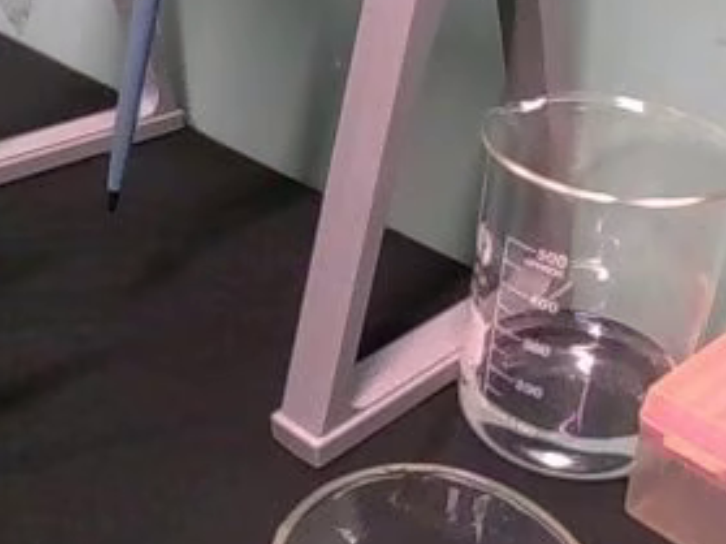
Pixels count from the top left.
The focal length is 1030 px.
Compute the norm of the vector from pixel 547,342 to pixel 191,199. Give it in inches. Just the number.
Answer:
10
Tell me how far into the scene pixel 547,472 sits, measured from the camera. Give it in inches. Just the number.
Answer:
15
From the camera's point of view, which is nearer: pixel 547,342 or pixel 191,199?
Answer:
pixel 547,342
What's the 3D distance pixel 318,201 to pixel 48,391 in inches? Just the number.
Answer:
8
How do pixel 651,407 and pixel 318,201 compare, which is closer to the camera?
Answer:
pixel 651,407
How far is pixel 48,391 from where the picture was taken in inches? Just the number.
Answer:
16
